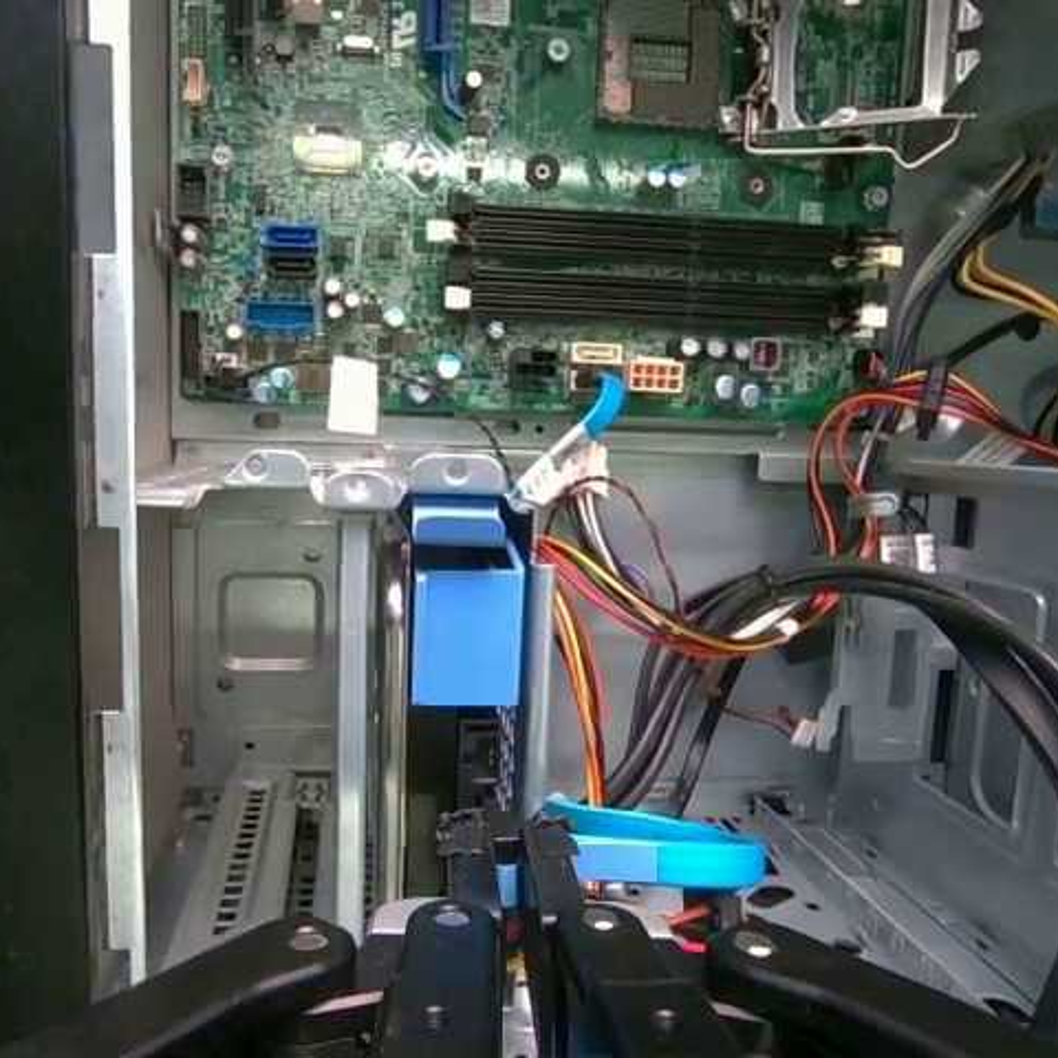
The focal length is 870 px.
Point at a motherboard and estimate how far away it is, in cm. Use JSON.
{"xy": [497, 199], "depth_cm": 29.4}
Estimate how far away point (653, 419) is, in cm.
31.3
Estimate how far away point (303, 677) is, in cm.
32.4
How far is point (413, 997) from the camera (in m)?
0.09
